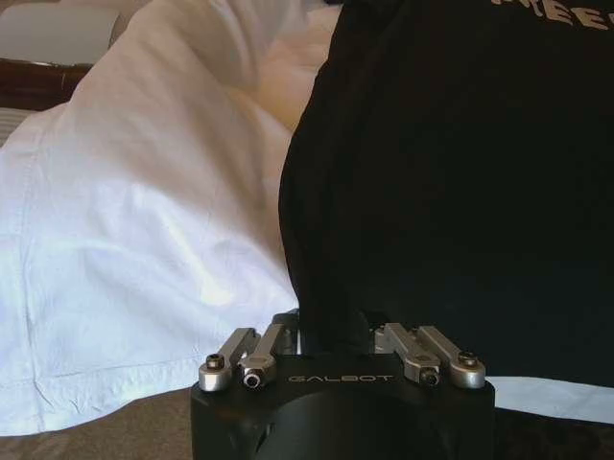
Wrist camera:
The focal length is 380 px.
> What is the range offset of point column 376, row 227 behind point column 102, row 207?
1.8 inches
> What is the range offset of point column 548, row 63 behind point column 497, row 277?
4.1 inches
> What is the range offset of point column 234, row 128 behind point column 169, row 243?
1.8 inches
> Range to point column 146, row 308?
9.8 inches
